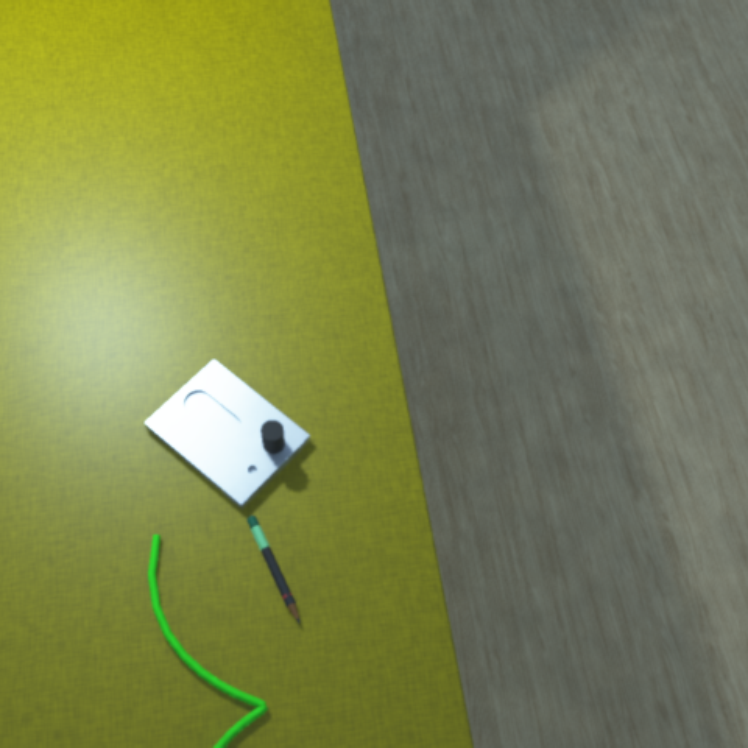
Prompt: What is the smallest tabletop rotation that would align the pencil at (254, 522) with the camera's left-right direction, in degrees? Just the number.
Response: 63

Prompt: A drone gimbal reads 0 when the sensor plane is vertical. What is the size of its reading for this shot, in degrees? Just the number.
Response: 60

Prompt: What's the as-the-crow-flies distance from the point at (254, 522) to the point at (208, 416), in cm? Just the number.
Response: 11

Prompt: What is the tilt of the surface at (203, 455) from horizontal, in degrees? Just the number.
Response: 0

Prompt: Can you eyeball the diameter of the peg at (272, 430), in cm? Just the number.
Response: 2

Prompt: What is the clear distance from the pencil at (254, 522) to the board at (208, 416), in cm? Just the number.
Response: 1

